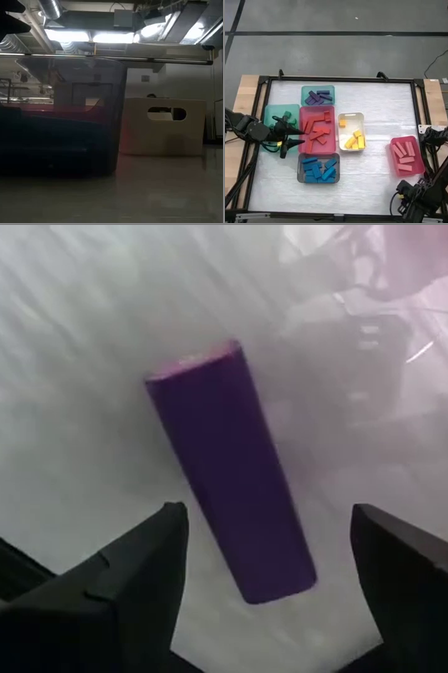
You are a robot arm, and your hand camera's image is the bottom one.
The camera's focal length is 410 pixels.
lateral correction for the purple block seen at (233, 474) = left
